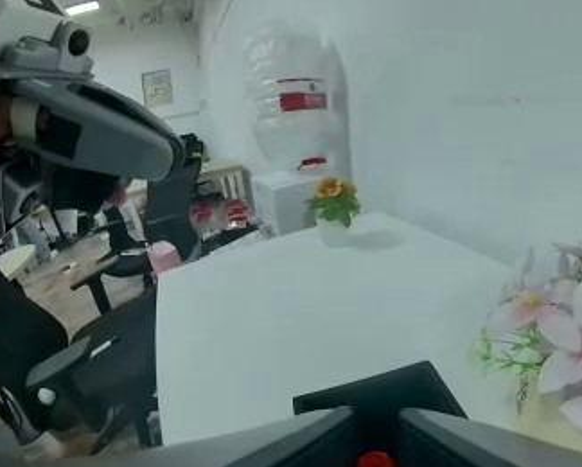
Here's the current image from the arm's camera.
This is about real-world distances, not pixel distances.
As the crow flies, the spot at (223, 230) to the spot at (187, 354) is 4.1 feet.
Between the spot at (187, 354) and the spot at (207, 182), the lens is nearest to the spot at (187, 354).
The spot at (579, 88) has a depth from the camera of 0.8 feet.
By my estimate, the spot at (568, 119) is 0.9 feet from the camera.
